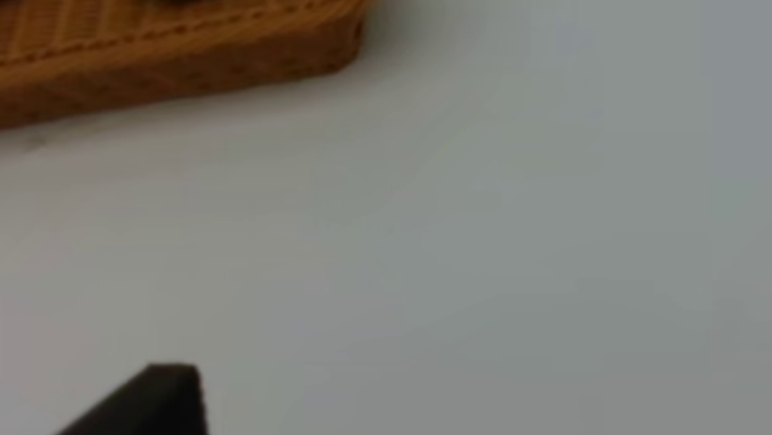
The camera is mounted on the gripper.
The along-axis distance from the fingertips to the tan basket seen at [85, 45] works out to 361 millimetres.
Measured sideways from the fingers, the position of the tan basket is 196 millimetres to the left.
